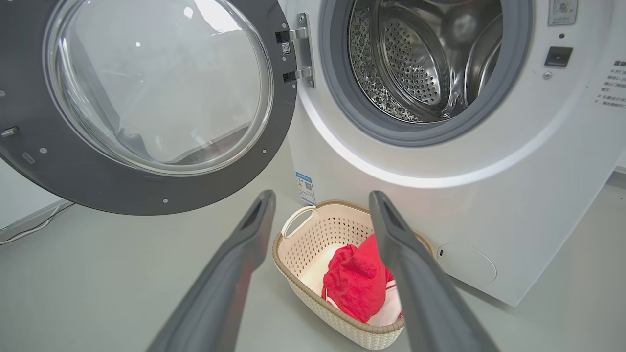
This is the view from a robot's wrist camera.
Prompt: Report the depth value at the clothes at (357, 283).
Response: Approximately 40.7 cm.

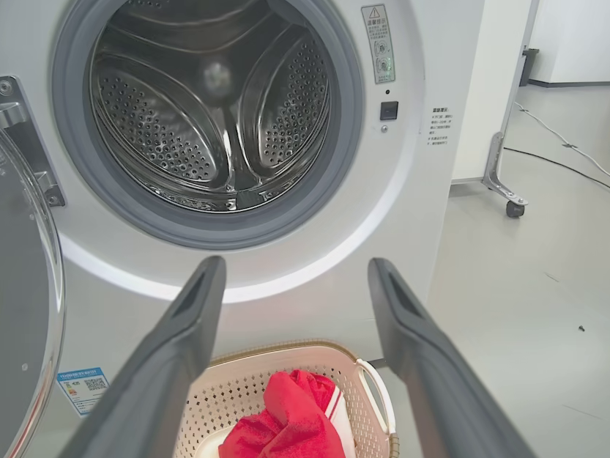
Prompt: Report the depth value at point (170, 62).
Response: Approximately 60.8 cm.

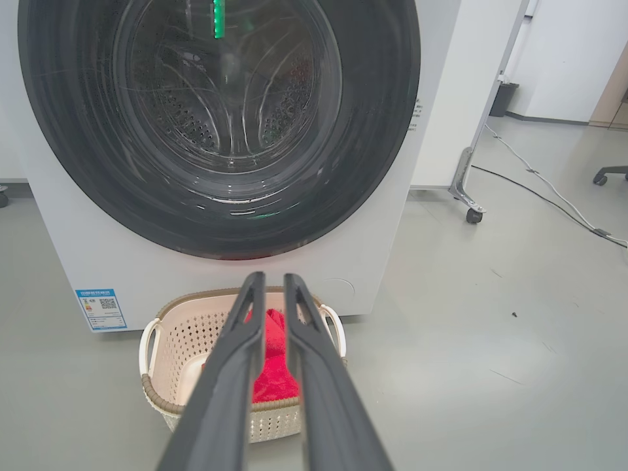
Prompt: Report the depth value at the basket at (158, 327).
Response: Approximately 46.6 cm.

